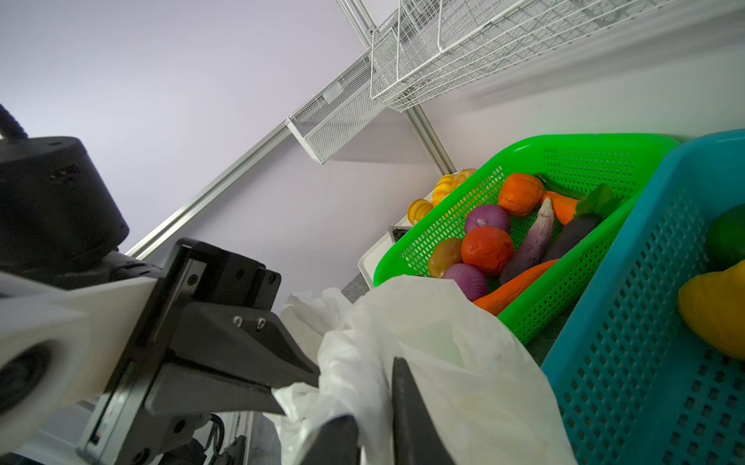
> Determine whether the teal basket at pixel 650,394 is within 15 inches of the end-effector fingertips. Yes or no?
Yes
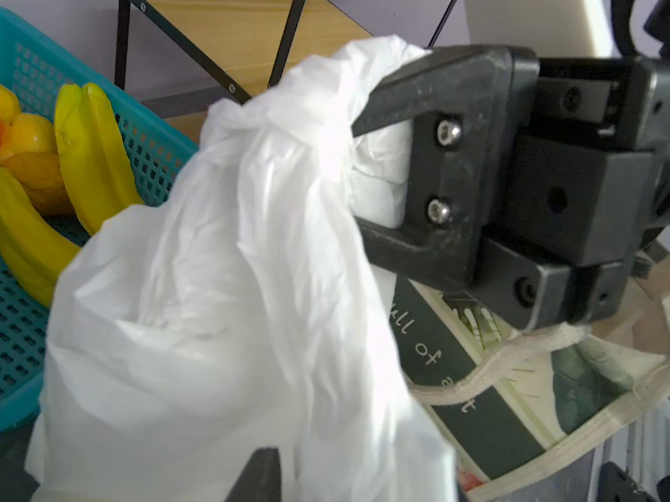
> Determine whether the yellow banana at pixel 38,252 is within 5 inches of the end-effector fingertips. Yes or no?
No
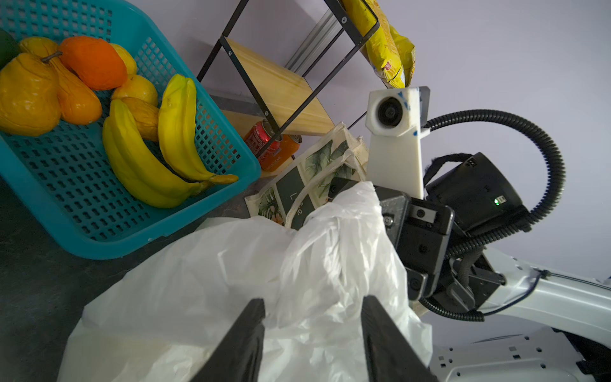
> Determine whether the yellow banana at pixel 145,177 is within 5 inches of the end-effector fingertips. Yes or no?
No
